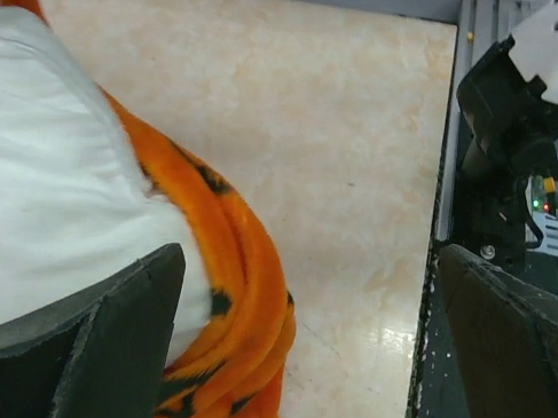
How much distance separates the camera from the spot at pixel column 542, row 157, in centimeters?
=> approx. 33.2 cm
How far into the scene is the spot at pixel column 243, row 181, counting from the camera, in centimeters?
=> approx. 46.7 cm
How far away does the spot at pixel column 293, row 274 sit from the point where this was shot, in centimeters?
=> approx. 41.1 cm
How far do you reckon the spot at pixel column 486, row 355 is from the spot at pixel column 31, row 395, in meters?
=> approx. 0.095 m
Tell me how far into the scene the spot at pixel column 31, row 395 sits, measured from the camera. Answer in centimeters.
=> approx. 7.3 cm
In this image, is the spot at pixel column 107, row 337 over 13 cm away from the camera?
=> no
